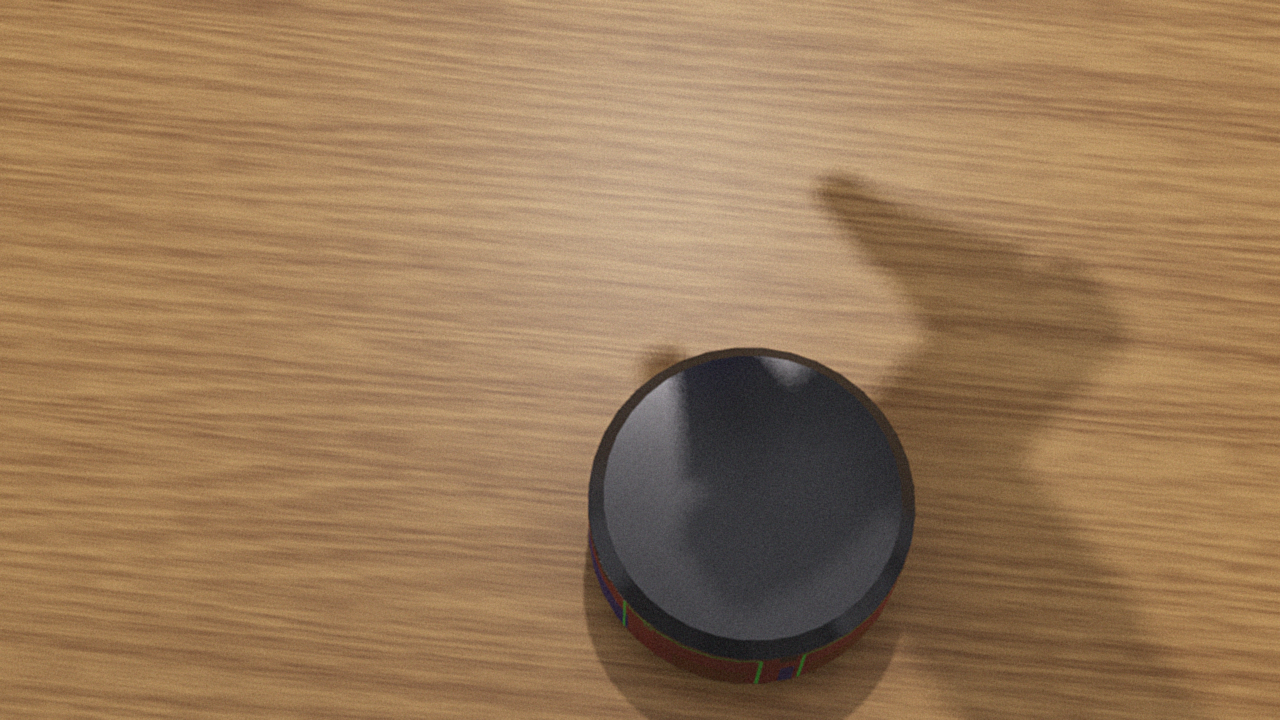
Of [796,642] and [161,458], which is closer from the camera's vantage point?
[796,642]

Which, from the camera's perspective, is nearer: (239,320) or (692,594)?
(692,594)

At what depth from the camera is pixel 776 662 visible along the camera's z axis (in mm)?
568

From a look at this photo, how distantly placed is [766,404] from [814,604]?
0.180ft

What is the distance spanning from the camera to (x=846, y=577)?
22.35 inches

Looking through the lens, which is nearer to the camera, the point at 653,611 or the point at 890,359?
the point at 653,611

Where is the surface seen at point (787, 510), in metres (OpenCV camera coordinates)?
(0.038, 0.039, 0.574)

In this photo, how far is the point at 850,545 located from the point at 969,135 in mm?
146

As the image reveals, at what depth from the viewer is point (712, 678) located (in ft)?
1.927

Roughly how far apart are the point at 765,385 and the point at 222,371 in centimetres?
15.4

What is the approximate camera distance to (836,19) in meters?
0.666

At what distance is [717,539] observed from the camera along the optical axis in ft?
1.873

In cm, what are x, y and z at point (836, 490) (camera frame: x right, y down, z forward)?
(5.1, 3.4, 57.6)

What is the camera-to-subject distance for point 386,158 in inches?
25.51

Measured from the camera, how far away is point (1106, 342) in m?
0.630

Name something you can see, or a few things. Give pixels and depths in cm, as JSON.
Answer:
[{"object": "can", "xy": [749, 514], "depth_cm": 57.4}]

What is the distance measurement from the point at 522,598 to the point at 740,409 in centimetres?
7.9

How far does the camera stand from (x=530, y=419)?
2.032ft
